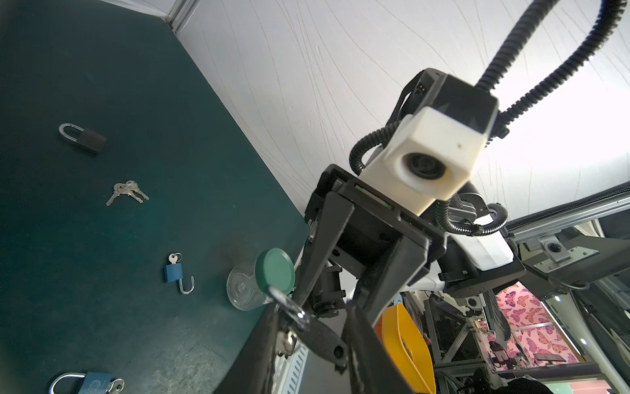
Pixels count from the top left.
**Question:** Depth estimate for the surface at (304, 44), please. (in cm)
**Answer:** approximately 60.1 cm

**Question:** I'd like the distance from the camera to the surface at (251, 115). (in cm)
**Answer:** approximately 71.8 cm

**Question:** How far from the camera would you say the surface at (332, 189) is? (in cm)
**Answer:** approximately 17.1 cm

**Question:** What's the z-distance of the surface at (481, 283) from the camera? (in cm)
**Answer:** approximately 37.7 cm

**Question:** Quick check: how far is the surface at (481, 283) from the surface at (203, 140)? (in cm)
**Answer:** approximately 63.3 cm

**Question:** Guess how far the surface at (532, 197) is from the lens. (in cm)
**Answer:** approximately 59.2 cm

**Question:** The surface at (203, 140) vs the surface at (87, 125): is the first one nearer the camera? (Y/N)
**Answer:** N

